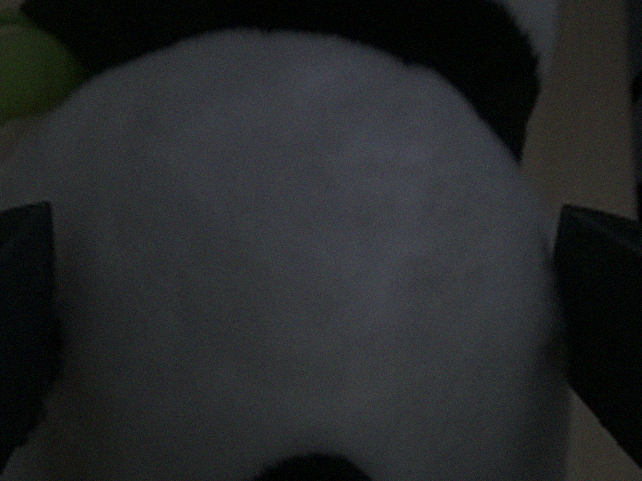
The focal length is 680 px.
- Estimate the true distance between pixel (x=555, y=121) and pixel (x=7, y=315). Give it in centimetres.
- 24.1 cm
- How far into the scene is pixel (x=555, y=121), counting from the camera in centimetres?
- 27.4 cm
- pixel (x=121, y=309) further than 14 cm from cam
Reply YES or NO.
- NO
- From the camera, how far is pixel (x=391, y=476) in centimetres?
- 8.5 cm
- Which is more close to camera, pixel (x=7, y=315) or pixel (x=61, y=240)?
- Pixel (x=7, y=315)
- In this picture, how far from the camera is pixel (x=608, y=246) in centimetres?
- 9.0 cm
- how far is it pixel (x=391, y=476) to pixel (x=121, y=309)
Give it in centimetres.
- 4.0 cm
